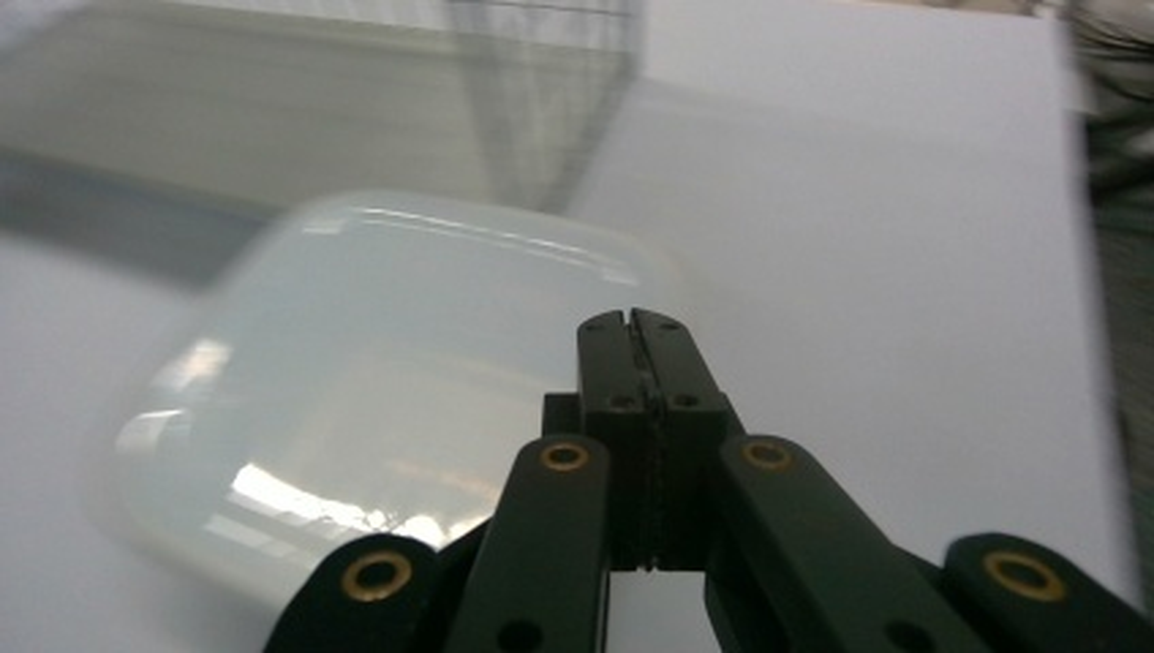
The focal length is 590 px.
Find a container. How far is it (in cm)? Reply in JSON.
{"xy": [393, 395], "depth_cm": 21.2}
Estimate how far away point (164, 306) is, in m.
0.248
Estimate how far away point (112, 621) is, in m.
0.173
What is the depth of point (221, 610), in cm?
17.2
